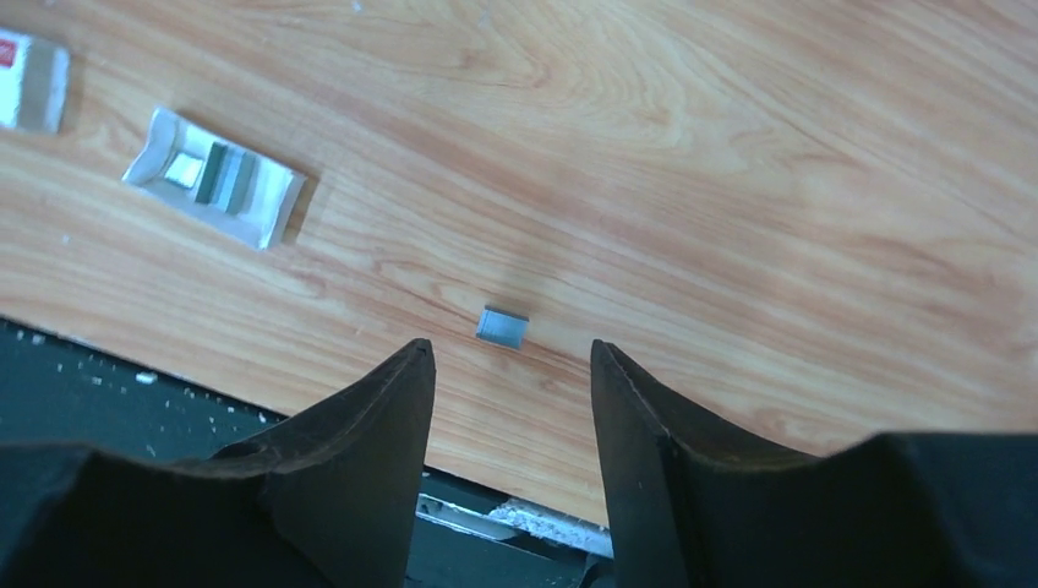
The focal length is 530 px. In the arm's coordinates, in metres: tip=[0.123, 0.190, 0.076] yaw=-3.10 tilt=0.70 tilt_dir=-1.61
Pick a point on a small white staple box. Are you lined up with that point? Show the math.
Small white staple box: at (33, 60)
Spot straight below the gripper: (491, 306)
Offset right in the picture: about -0.151 m
Offset up in the picture: about 0.090 m
Picture right, in the arm's axes = (cos(yaw), sin(yaw)) = (cos(-3.10), sin(-3.10)) = (-0.999, -0.042)
Picture up, in the arm's axes = (-sin(yaw), cos(yaw)) = (0.042, -0.999)
Move = offset right * picture right + offset up * picture up = -0.151 * (-0.999, -0.042) + 0.090 * (0.042, -0.999) = (0.155, -0.084) m
Goal = tip + move = (0.123, 0.190) + (0.155, -0.084) = (0.278, 0.106) m
Distance to move = sqrt(0.155^2 + (-0.084)^2) = 0.176 m
Lined up (within 0.02 m)? 0.176 >= 0.02, so no
